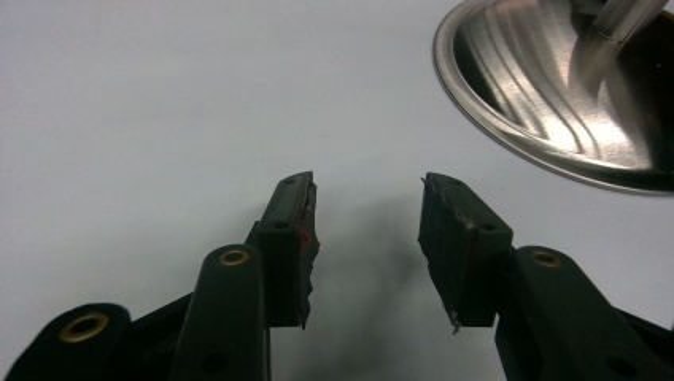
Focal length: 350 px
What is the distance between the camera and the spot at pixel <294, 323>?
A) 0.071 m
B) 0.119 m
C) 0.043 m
A)
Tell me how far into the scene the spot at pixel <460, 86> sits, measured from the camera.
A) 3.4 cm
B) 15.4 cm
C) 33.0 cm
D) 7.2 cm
B)
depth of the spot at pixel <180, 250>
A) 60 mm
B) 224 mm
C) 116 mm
C)
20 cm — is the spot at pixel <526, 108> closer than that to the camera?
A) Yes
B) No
A)
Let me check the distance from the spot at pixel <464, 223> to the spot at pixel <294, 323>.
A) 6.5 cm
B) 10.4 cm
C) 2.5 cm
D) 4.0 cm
D)
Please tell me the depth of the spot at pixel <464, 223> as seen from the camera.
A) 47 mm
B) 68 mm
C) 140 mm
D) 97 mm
B)
